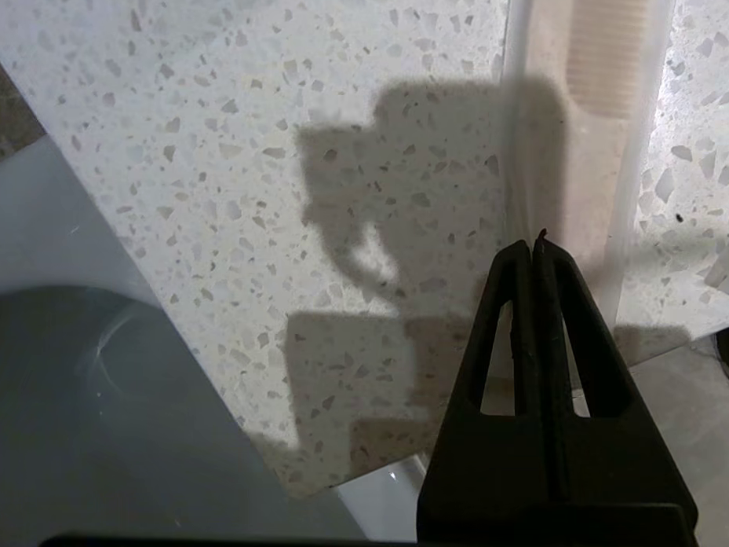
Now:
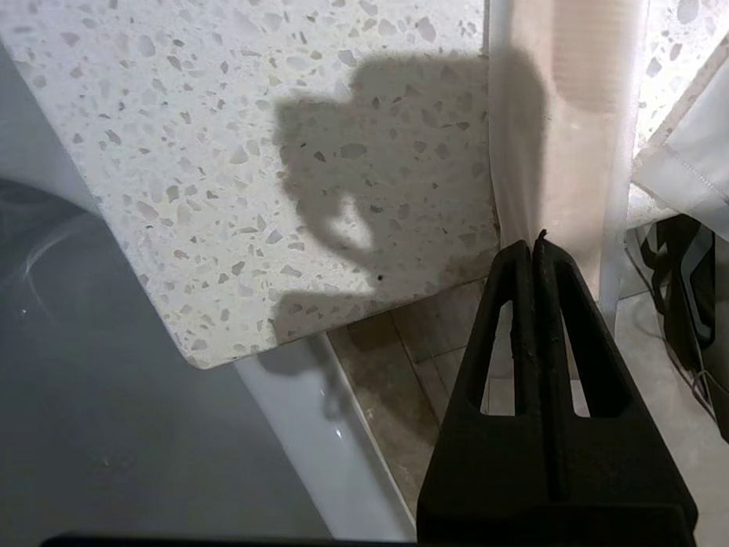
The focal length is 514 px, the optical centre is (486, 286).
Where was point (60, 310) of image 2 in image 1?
[129, 389]
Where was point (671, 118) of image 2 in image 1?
out of view
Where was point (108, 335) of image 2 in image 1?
[174, 409]
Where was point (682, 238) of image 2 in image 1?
hidden
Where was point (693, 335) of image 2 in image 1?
out of view
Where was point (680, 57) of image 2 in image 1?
out of view
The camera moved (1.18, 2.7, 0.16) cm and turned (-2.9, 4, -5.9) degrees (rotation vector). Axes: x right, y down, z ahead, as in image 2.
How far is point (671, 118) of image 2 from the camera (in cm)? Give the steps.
In image 1: out of view, so can't triangulate
Depth by eye ≈ 13.1 cm
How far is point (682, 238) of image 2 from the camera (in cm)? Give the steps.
In image 1: hidden, so can't triangulate
Depth by eye ≈ 78.7 cm
